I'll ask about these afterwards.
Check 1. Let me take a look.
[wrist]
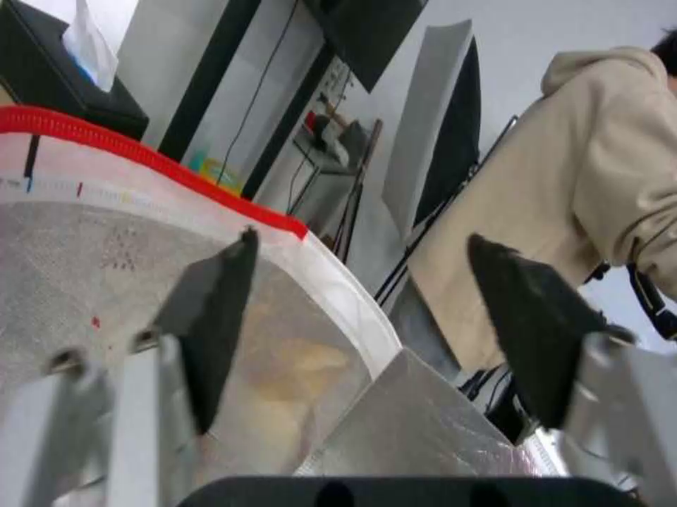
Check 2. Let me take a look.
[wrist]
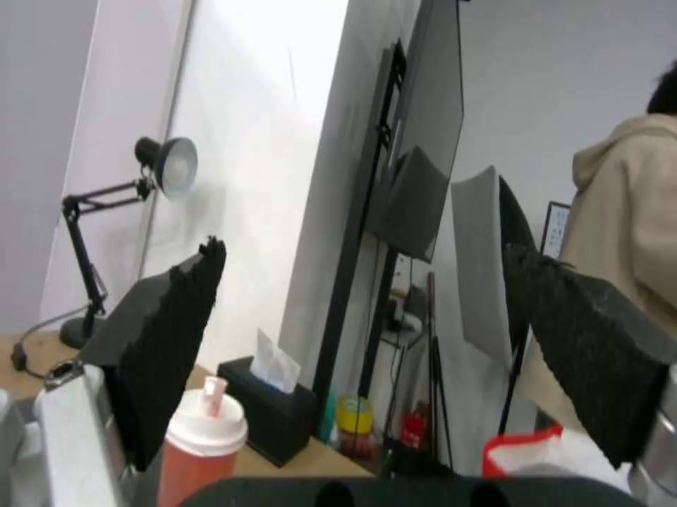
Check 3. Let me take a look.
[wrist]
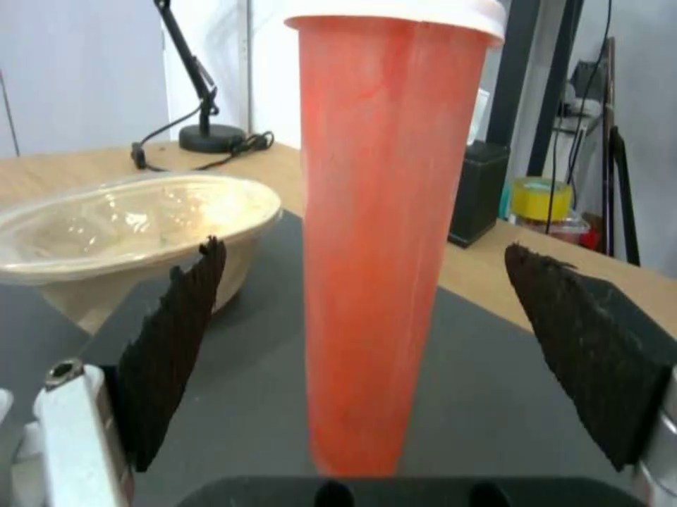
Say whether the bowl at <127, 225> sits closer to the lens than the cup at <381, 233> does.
No.
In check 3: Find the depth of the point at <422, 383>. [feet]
0.9
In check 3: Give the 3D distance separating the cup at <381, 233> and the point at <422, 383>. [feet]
0.6
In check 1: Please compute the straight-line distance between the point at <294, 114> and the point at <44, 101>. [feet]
2.8
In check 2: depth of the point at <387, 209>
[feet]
2.6
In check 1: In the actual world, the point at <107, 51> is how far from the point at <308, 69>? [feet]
2.6
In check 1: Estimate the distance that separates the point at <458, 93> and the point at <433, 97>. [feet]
0.4
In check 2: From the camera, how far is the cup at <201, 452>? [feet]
1.1
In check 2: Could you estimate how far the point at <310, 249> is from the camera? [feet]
3.1
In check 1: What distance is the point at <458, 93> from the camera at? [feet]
4.3
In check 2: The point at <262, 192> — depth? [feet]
3.1
